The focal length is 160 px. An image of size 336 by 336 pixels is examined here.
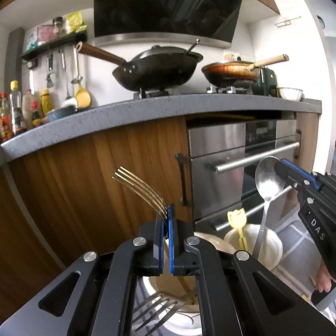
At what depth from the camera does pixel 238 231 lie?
0.182 m

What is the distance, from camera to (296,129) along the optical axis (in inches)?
22.16

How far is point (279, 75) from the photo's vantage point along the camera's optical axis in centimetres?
83.5

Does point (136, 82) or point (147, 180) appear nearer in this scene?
point (147, 180)

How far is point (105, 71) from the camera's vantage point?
70.9 cm

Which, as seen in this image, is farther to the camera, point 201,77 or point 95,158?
point 201,77

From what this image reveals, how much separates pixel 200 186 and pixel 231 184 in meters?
0.123

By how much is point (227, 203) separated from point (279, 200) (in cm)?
40.7

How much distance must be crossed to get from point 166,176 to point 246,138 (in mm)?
284

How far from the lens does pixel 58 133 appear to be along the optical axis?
0.827 ft

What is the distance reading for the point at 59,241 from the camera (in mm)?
347

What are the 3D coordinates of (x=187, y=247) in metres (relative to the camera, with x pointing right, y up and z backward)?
(0.010, -0.041, -0.075)

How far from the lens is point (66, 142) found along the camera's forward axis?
0.287 metres

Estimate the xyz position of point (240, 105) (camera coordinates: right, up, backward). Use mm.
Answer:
(196, 170, -375)

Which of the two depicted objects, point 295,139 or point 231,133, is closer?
point 231,133

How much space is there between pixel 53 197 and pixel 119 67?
46.0 cm

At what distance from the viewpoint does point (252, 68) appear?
54.1cm

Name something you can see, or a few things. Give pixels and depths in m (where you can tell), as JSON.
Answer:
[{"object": "gold fork", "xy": [140, 186]}, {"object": "silver spoon", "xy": [268, 181], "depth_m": 0.164}]
